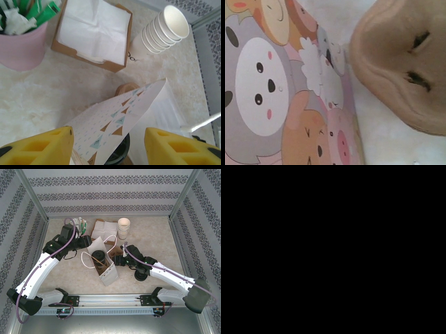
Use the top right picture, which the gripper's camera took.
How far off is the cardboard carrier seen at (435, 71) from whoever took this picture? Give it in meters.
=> 0.206 metres
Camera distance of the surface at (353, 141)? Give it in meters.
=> 0.223 metres
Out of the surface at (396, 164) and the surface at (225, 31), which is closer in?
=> The surface at (225, 31)
